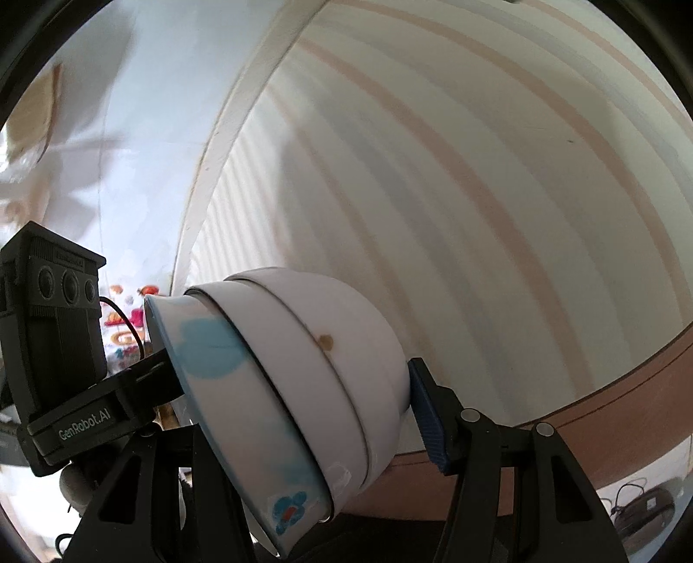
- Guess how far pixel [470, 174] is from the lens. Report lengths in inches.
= 5.4
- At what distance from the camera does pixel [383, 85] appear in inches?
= 6.5
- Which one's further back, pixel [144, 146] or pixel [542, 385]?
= pixel [144, 146]
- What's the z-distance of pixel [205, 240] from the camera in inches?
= 19.1
